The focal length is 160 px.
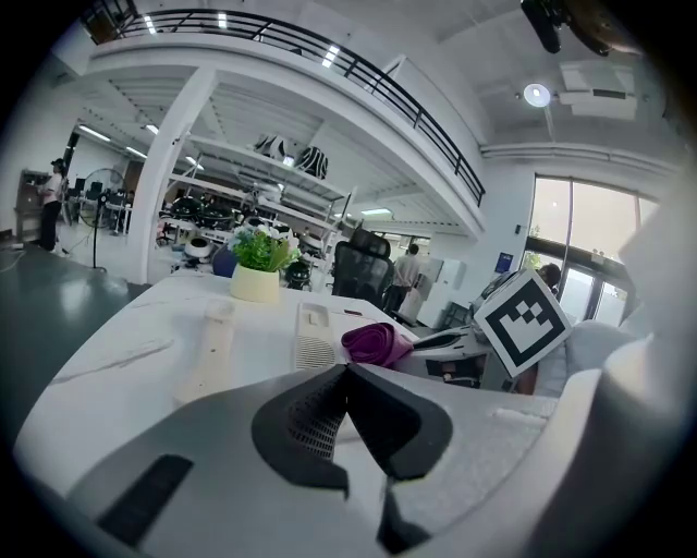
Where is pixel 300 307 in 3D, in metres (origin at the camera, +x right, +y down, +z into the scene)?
(-0.079, 0.046, 0.274)

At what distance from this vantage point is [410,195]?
9.310 ft

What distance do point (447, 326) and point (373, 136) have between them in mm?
3804

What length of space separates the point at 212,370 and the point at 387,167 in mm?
3241

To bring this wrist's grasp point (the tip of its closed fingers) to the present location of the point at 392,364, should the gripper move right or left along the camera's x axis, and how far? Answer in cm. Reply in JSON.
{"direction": "right", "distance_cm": 5.1}

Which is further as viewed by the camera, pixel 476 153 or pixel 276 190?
pixel 476 153

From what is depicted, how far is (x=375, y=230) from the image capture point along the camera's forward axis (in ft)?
16.540

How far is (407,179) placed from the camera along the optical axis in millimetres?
2617

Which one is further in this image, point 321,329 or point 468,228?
point 468,228

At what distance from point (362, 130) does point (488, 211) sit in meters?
3.498

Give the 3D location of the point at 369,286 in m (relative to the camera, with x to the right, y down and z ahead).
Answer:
(0.186, 0.042, 1.291)

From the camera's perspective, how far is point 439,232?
395.9 cm

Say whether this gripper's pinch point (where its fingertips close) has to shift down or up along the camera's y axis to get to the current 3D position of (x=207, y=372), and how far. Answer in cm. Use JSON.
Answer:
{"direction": "down", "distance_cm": 4.5}

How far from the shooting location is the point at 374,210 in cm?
418.7

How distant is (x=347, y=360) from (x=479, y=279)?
397.2 cm

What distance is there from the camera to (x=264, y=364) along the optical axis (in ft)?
0.668

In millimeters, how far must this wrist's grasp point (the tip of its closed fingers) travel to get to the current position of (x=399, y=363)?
108

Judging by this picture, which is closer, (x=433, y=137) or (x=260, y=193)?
(x=260, y=193)

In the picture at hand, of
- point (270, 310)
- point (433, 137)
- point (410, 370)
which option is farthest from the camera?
point (433, 137)

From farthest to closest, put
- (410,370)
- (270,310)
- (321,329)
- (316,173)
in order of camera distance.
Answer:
1. (316,173)
2. (270,310)
3. (321,329)
4. (410,370)

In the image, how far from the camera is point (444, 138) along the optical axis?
2182 mm

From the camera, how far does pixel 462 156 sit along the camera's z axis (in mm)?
2406

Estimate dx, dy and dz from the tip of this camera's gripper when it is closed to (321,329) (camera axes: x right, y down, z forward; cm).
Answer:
(-4.5, 2.2, 13.5)

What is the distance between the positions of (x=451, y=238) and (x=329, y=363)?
455.7 centimetres

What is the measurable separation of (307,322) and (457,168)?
3.851 metres

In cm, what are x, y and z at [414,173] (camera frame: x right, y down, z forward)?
(95.8, -150.5, 198.3)

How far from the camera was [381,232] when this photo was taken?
5034 mm
